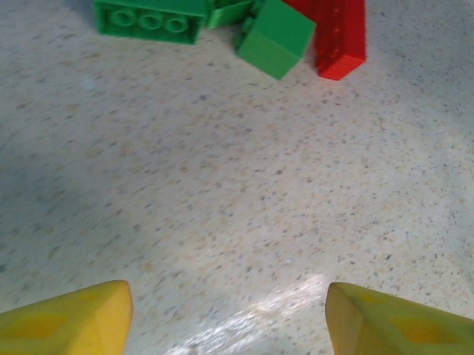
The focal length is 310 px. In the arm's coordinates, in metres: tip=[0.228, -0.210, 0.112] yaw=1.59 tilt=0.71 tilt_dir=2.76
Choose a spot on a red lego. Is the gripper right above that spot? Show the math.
Red lego: at (341, 30)
Where the gripper would land: (177, 267)
Error right in the image ≈ 0.105 m
Error up in the image ≈ 0.164 m
Image right, in the arm's axes = (cos(yaw), sin(yaw)) = (cos(1.59), sin(1.59)) = (-0.019, 1.000)
Image up, in the arm's axes = (-sin(yaw), cos(yaw)) = (-1.000, -0.019)
Move = error right × image right + error up × image up = 0.105 × (-0.019, 1.000) + 0.164 × (-1.000, -0.019) = (-0.166, 0.102) m
New position = tip + move = (0.228, -0.210) + (-0.166, 0.102) = (0.062, -0.108) m
Distance to move = √((-0.166)² + 0.102²) = 0.195 m
Lined up (within 0.02 m)? 0.195 ≥ 0.02, so no
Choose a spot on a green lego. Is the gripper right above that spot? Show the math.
Green lego: at (273, 40)
Where the gripper would land: (177, 267)
Error right in the image ≈ 0.051 m
Error up in the image ≈ 0.143 m
Image right, in the arm's axes = (cos(yaw), sin(yaw)) = (cos(1.59), sin(1.59)) = (-0.019, 1.000)
Image up, in the arm's axes = (-sin(yaw), cos(yaw)) = (-1.000, -0.019)
Move = error right × image right + error up × image up = 0.051 × (-0.019, 1.000) + 0.143 × (-1.000, -0.019) = (-0.144, 0.048) m
New position = tip + move = (0.228, -0.210) + (-0.144, 0.048) = (0.084, -0.162) m
Distance to move = √((-0.144)² + 0.048²) = 0.152 m
Lined up (within 0.02 m)? 0.152 ≥ 0.02, so no
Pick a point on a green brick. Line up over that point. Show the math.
Green brick: at (225, 12)
Where the gripper would land: (177, 267)
Error right in the image ≈ 0.022 m
Error up in the image ≈ 0.166 m
Image right, in the arm's axes = (cos(yaw), sin(yaw)) = (cos(1.59), sin(1.59)) = (-0.019, 1.000)
Image up, in the arm's axes = (-sin(yaw), cos(yaw)) = (-1.000, -0.019)
Move = error right × image right + error up × image up = 0.022 × (-0.019, 1.000) + 0.166 × (-1.000, -0.019) = (-0.166, 0.019) m
New position = tip + move = (0.228, -0.210) + (-0.166, 0.019) = (0.062, -0.191) m
Distance to move = √((-0.166)² + 0.019²) = 0.167 m
Lined up before the move (within 0.02 m)? 0.167 ≥ 0.02, so no
